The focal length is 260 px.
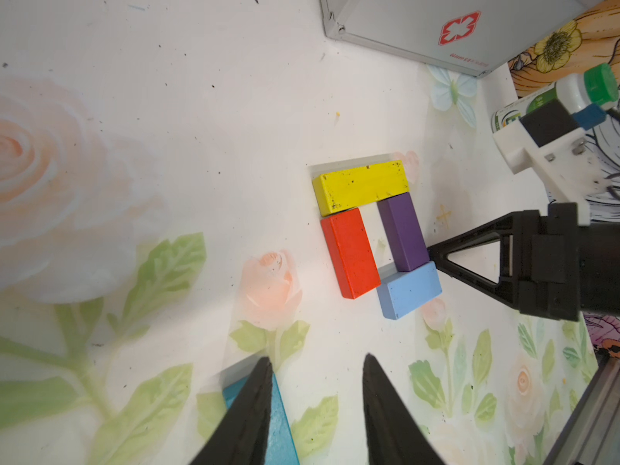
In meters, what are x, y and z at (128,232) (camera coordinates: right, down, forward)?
(-0.103, 0.000, 0.152)

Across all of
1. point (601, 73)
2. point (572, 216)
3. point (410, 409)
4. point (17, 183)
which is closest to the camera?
point (17, 183)

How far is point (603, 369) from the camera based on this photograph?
1.293 feet

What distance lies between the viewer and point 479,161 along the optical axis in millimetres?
315

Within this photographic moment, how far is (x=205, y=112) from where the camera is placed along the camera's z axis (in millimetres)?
180

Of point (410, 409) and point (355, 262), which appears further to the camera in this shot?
point (410, 409)

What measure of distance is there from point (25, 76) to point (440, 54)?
1.128 ft

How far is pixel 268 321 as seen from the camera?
0.585ft

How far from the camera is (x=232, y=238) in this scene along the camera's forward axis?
17.6cm

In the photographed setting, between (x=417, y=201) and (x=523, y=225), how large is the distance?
0.092m

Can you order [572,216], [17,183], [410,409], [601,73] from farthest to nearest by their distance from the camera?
[601,73] > [410,409] > [572,216] > [17,183]

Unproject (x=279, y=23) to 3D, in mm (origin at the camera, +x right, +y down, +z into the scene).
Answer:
(-25, -165, 217)

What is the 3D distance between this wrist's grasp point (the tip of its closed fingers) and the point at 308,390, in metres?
0.103

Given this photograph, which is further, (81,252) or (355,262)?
(355,262)

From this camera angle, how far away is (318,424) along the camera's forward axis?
185 millimetres

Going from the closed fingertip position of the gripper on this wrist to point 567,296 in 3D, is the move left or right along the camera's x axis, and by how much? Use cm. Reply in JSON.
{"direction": "right", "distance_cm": 15.6}

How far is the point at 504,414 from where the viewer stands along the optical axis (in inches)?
10.57

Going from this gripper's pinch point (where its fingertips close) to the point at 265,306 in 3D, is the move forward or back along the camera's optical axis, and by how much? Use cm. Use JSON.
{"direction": "forward", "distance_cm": 8.3}

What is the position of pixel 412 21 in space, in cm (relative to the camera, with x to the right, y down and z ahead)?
(9.4, -18.0, 22.8)

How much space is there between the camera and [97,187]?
149 mm

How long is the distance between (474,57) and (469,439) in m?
0.379

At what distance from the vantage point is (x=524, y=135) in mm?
198

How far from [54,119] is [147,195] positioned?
0.057m

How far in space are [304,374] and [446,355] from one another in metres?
0.145

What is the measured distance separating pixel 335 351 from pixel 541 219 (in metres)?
0.172

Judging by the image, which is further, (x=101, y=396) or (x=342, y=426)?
(x=342, y=426)

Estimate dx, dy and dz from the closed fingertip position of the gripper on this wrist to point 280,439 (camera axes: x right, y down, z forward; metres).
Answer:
(-0.021, 0.068, 0.064)
